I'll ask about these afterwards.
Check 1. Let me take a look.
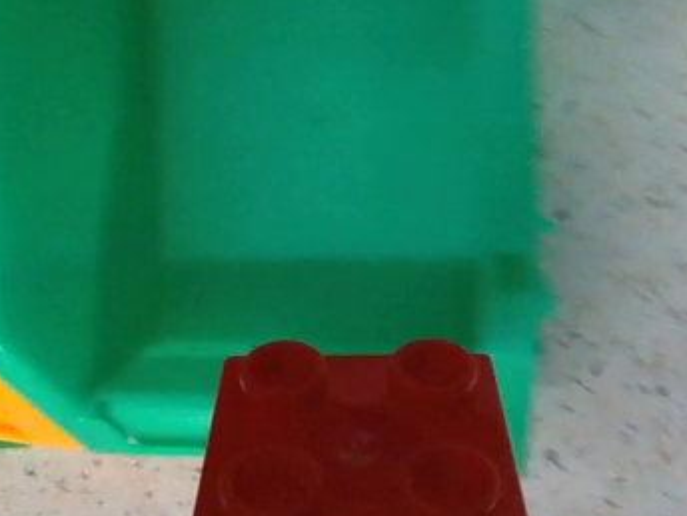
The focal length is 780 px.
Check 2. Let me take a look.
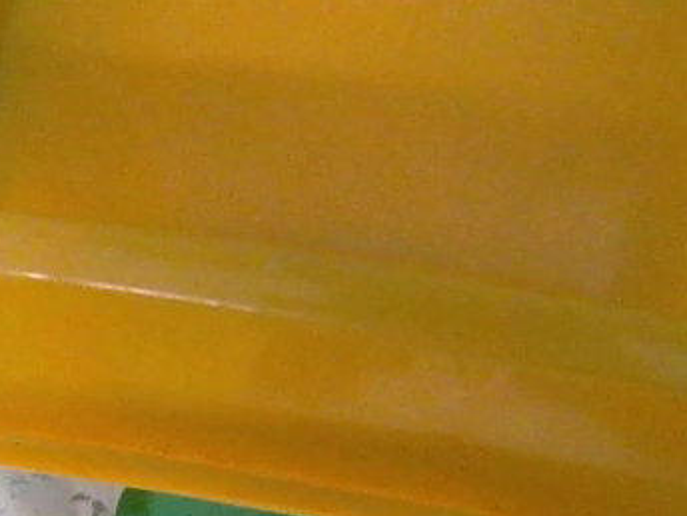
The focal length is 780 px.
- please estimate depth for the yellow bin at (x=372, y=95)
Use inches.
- about 4.2 inches
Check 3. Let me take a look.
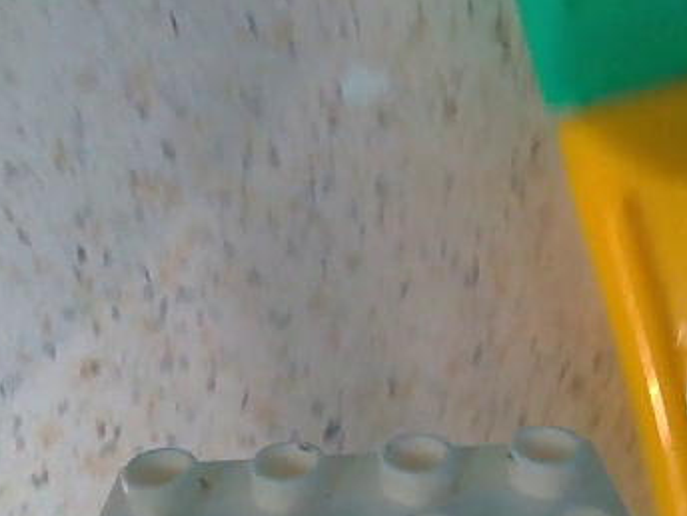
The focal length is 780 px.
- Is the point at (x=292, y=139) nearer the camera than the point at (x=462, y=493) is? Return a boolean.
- false
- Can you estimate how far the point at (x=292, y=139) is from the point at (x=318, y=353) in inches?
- about 1.8 inches
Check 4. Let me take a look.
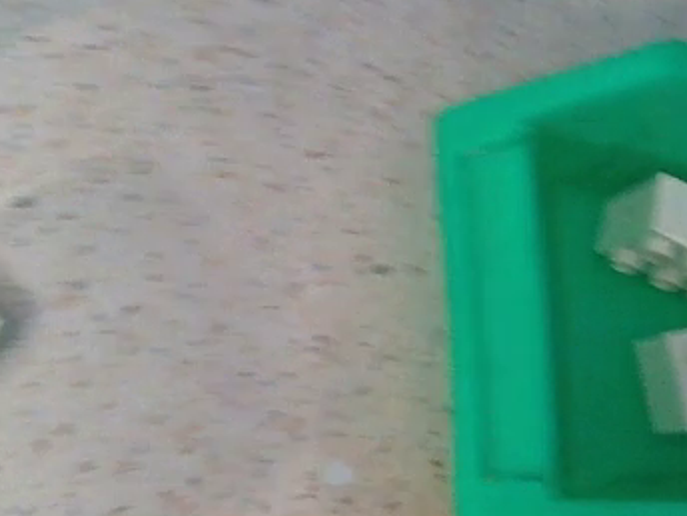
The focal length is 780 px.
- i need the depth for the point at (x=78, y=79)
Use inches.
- about 9.1 inches
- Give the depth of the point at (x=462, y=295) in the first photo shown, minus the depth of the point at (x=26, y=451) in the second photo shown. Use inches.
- 5.9 inches
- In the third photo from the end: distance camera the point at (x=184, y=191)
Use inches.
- about 4.1 inches
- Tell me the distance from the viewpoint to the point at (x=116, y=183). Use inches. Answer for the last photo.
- about 9.0 inches
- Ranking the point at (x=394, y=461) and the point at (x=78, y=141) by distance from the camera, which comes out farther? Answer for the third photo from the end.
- the point at (x=78, y=141)
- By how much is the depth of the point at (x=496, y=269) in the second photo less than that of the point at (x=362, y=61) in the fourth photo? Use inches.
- 6.3 inches
